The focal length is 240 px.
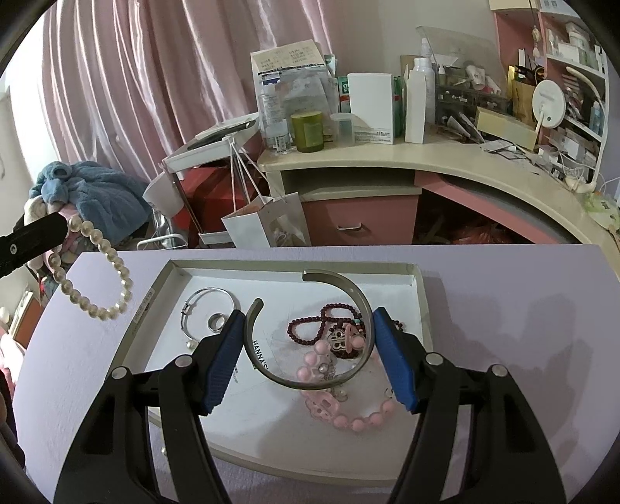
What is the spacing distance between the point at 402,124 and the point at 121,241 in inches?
43.85

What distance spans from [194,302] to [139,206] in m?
0.946

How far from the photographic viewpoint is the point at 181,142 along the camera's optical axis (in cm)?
80.1

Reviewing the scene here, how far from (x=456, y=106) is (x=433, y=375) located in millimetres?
835

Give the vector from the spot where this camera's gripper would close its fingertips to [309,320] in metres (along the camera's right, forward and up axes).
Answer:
(-0.001, 0.084, -0.026)

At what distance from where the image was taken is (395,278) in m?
0.222

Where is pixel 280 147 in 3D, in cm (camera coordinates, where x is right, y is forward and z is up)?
(-7.2, 54.9, 25.7)

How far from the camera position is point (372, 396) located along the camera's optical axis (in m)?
0.153

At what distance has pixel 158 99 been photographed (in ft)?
2.074

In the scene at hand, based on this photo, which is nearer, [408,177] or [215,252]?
[215,252]

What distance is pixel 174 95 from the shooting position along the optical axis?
2.137 ft

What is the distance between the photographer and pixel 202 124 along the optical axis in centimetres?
78.7

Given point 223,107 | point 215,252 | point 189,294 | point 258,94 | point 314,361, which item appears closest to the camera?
point 314,361

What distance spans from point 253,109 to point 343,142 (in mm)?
418

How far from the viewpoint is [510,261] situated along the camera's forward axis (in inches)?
8.54

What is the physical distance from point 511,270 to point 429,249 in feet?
0.370

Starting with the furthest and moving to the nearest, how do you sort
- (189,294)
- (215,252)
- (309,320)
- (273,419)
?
(215,252)
(189,294)
(309,320)
(273,419)

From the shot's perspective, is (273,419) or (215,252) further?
(215,252)

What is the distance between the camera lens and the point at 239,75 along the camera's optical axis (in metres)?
0.648

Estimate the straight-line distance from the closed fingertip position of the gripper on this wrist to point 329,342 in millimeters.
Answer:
73

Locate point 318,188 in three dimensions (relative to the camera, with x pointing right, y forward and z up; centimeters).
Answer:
(2.2, 58.8, 16.1)

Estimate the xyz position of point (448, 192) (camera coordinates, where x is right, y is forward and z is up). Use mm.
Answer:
(325, 480, 141)

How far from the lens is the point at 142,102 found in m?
0.646

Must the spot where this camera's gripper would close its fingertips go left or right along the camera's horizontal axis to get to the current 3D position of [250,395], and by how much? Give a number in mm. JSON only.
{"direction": "left", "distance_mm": 50}

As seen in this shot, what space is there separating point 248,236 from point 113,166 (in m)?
1.008

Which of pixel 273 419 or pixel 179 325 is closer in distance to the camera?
pixel 273 419

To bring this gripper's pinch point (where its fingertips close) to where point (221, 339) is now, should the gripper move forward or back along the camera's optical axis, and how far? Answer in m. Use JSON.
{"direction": "back", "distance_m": 0.041}
